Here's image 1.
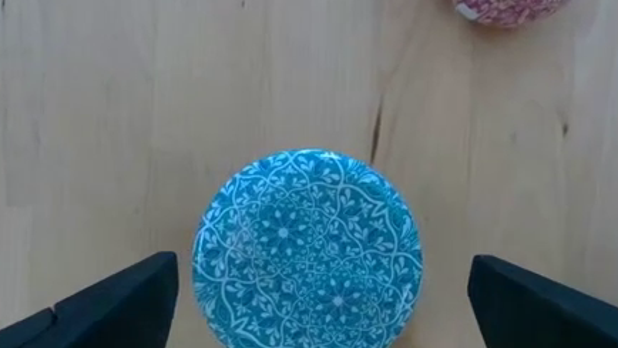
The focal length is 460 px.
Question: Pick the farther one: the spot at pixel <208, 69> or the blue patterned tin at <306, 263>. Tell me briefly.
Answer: The spot at pixel <208, 69>, I'd say.

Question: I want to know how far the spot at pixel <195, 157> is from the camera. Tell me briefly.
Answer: The spot at pixel <195, 157> sits about 196 millimeters away.

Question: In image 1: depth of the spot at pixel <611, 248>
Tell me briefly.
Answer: Estimated at 217 millimeters.

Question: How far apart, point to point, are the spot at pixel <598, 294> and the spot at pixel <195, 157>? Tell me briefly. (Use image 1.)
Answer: Roughly 191 millimeters in a straight line.

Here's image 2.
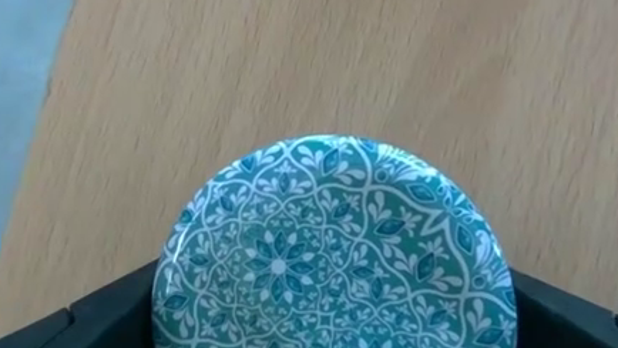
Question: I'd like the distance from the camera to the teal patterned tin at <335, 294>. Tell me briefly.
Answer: About 76 millimeters.

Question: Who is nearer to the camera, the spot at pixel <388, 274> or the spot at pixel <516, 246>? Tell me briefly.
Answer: Closer: the spot at pixel <388, 274>

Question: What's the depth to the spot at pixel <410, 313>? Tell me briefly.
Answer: I'd estimate 76 millimeters.

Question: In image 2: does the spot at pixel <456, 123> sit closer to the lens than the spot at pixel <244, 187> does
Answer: no

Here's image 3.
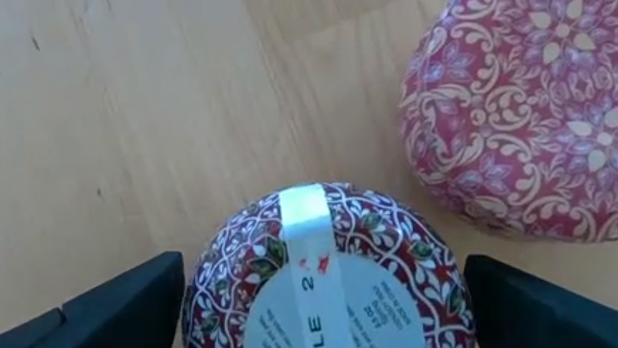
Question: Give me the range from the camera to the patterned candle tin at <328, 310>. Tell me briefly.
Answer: Maybe 80 millimeters.

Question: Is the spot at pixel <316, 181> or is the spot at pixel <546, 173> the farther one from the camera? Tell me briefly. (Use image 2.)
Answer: The spot at pixel <546, 173>, I'd say.

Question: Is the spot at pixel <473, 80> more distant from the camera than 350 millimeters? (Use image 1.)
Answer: no

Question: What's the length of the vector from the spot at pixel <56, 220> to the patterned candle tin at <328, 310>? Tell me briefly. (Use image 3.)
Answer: Roughly 83 millimeters in a straight line.

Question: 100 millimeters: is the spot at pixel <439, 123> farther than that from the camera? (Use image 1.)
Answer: yes

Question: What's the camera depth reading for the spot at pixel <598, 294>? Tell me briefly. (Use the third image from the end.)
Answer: The spot at pixel <598, 294> sits about 215 millimeters away.

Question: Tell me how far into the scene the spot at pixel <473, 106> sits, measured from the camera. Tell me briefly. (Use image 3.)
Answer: Looks like 90 millimeters.

